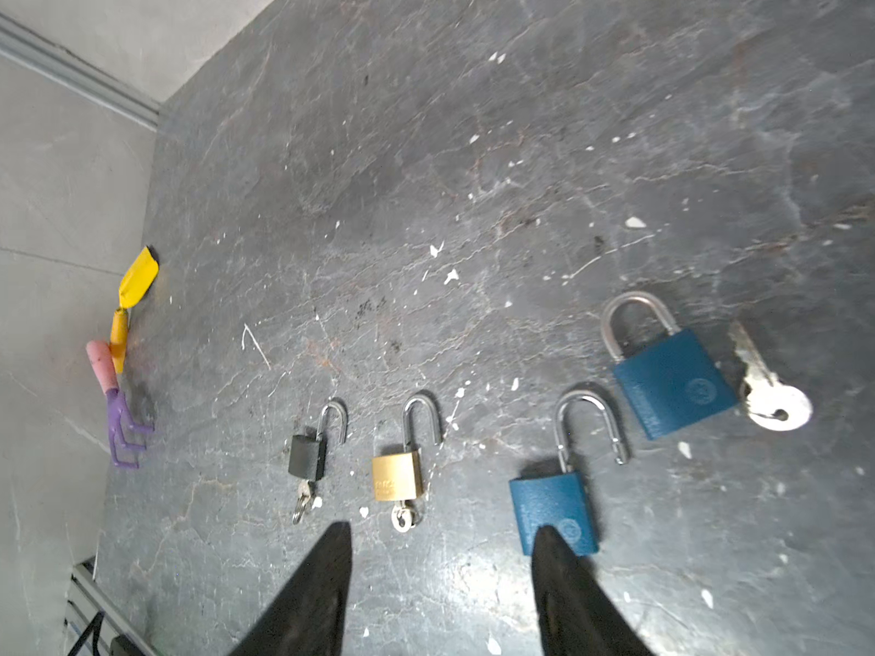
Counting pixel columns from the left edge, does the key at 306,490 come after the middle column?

no

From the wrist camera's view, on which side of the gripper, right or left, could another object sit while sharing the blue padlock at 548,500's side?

right

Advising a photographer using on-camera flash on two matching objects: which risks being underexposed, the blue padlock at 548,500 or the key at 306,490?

the key

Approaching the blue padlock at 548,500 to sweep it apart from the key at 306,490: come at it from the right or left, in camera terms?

left

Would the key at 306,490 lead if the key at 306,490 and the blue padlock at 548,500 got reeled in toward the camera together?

no

